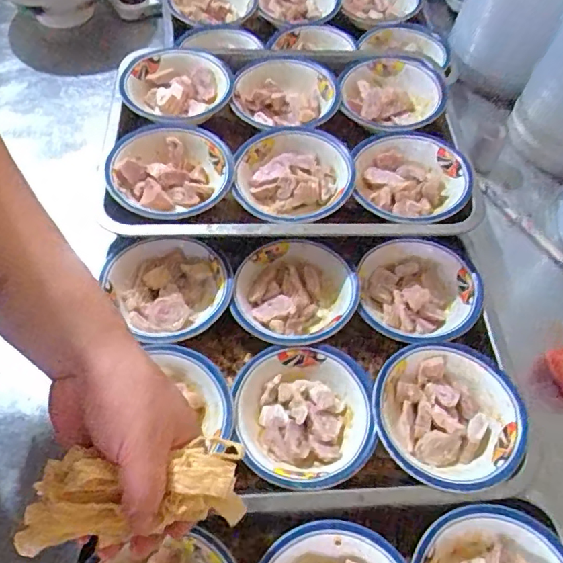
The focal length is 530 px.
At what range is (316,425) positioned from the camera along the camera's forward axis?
1.521 feet

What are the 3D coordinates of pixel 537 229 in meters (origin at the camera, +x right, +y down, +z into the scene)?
(0.287, -0.059, 0.597)

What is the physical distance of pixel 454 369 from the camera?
489mm

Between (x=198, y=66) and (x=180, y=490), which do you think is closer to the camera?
(x=180, y=490)

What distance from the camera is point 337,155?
0.557 metres

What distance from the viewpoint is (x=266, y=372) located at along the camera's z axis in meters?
0.488

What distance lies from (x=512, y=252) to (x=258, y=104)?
13.52 inches

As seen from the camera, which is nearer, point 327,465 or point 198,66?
point 327,465

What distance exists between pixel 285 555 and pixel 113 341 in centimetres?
21.2

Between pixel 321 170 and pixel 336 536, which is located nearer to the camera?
pixel 336 536

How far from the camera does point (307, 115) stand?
0.621 meters

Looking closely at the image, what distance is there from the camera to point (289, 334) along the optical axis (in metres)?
0.503

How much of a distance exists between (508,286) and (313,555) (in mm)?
374

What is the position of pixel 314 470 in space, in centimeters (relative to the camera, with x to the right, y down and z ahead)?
(2.7, 15.7, 44.2)

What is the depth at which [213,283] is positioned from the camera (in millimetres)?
530

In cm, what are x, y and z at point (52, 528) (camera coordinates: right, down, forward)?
(-14.5, 15.6, 33.6)

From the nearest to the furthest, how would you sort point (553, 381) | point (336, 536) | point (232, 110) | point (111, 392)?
point (111, 392) < point (336, 536) < point (553, 381) < point (232, 110)

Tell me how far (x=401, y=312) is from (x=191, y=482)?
27.9cm

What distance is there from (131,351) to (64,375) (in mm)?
45

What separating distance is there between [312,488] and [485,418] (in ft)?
0.549

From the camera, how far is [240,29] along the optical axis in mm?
721

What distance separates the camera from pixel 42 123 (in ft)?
2.232

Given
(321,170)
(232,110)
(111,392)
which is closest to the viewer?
(111,392)
